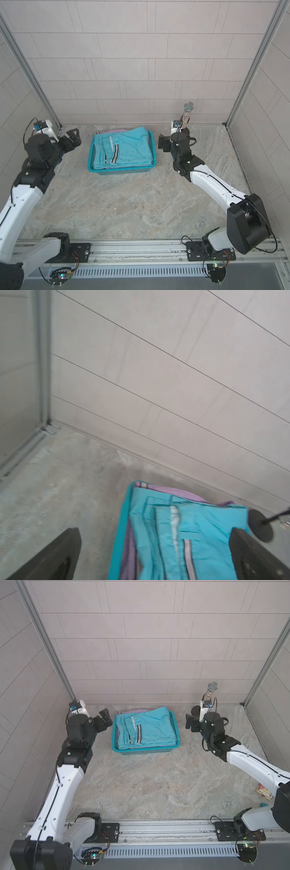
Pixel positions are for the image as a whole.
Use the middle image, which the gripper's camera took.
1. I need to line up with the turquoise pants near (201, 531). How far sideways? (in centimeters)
right by 9.4 cm
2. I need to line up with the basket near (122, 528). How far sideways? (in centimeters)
left by 6.5 cm
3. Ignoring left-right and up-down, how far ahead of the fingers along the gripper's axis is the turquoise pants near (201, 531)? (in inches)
approx. 6.6 in
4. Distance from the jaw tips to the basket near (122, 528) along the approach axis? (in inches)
approx. 5.1 in
